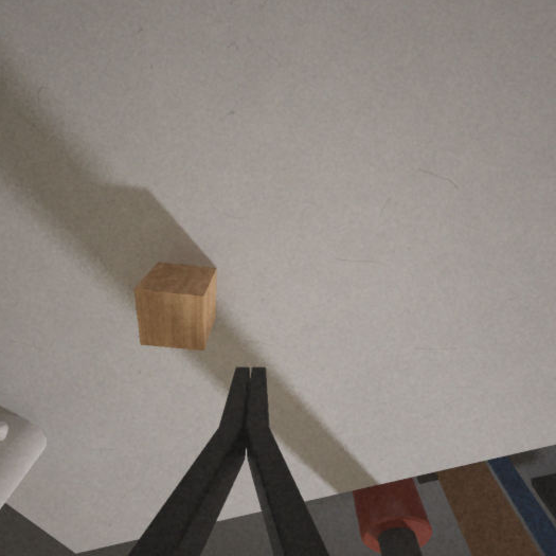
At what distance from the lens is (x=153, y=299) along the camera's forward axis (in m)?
0.216

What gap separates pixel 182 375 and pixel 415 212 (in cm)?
25.5

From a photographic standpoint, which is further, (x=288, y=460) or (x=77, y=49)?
(x=288, y=460)

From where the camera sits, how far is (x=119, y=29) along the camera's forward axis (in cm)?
19.1

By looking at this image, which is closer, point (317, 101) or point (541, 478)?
point (317, 101)

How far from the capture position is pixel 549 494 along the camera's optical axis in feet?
5.251

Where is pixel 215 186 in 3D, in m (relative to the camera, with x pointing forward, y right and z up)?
(0.230, -0.045, 0.066)

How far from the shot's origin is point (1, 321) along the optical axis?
0.283m

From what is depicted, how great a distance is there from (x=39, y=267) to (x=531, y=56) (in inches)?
14.87

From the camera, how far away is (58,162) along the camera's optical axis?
8.81 inches

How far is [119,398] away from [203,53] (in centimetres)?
31.6

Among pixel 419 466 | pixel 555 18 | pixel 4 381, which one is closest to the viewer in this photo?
pixel 555 18

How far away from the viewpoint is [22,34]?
0.631ft

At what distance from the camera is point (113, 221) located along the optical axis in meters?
0.242

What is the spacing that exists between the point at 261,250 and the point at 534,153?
201 millimetres

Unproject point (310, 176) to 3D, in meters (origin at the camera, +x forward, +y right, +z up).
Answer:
(0.226, 0.023, 0.072)

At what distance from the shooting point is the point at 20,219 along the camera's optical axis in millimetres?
242
